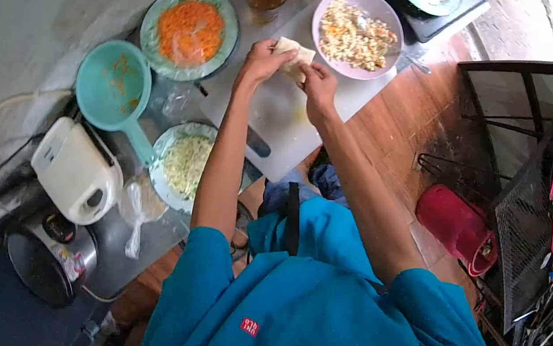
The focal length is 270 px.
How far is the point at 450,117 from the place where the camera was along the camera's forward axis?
1.374 m

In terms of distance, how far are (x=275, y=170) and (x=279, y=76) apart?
0.700ft

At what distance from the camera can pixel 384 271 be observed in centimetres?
34.1

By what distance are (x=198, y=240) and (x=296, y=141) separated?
334 mm

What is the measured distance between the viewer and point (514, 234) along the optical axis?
0.766 m

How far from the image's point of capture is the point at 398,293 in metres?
0.291

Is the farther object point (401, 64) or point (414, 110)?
point (414, 110)

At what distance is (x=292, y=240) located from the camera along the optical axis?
1.603 feet

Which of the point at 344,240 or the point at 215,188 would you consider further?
the point at 344,240

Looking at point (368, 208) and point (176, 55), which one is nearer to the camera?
point (368, 208)

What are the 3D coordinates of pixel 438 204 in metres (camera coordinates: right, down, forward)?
(0.912, 0.177, 1.332)

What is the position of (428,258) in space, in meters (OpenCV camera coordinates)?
(1.124, 0.624, 1.702)

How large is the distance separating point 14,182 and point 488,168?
242.7cm

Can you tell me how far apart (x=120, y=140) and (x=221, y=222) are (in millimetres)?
441

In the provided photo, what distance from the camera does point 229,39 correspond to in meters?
0.498

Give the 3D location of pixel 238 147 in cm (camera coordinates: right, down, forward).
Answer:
(-5.9, -3.9, 41.4)

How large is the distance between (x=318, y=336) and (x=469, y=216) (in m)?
1.287

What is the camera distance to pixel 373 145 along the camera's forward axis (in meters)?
1.391

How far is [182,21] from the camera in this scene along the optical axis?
493 millimetres

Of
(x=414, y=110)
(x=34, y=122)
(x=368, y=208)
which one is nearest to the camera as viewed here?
(x=368, y=208)

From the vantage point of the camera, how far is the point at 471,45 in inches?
50.15

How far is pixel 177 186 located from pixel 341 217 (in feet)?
1.243

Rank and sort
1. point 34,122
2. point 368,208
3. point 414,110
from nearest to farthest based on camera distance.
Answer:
point 368,208
point 34,122
point 414,110
